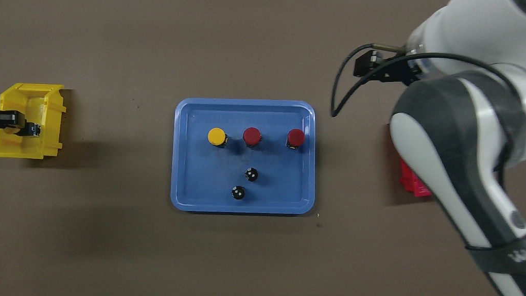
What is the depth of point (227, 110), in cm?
85.6
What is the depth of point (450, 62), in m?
0.38
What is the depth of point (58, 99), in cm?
83.5
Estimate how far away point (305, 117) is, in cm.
84.9
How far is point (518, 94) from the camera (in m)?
0.29
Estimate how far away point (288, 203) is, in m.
0.82
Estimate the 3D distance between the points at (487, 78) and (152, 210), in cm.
73.3
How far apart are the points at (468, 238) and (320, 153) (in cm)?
53.9
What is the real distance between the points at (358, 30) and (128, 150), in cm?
64.3
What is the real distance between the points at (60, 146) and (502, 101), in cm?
86.6
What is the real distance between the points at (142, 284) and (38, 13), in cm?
71.6
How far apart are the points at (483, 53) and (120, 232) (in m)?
0.79
